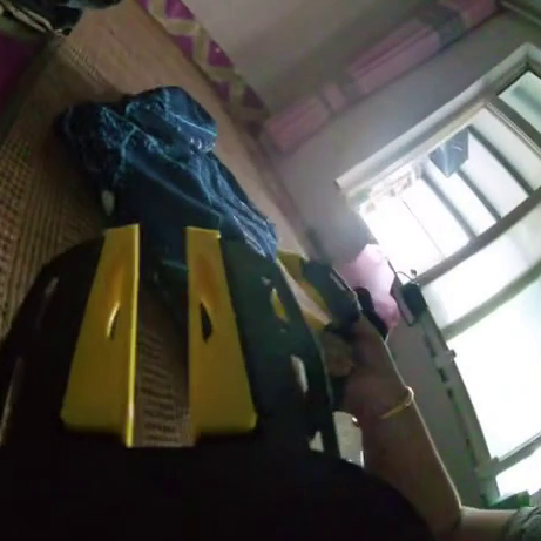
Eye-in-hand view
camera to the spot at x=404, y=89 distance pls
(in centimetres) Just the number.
252
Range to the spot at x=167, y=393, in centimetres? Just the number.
28
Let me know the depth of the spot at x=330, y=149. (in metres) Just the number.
2.64
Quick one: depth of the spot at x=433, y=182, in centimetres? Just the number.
269
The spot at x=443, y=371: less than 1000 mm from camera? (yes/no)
No.
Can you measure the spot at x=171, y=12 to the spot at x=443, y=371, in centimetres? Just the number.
288
